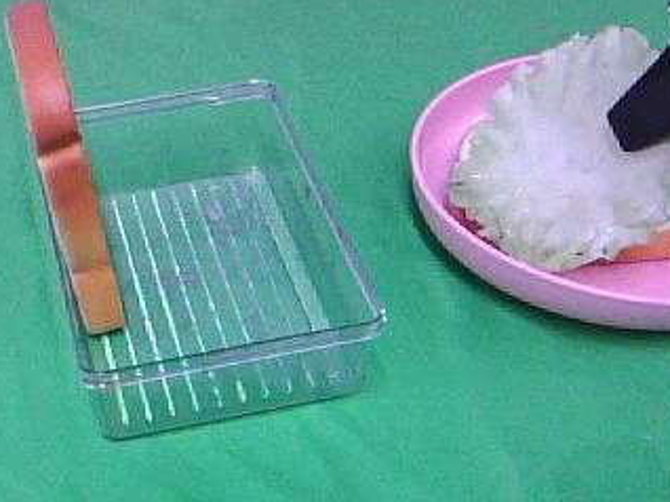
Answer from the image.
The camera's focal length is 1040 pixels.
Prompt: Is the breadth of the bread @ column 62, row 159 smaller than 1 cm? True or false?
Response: False.

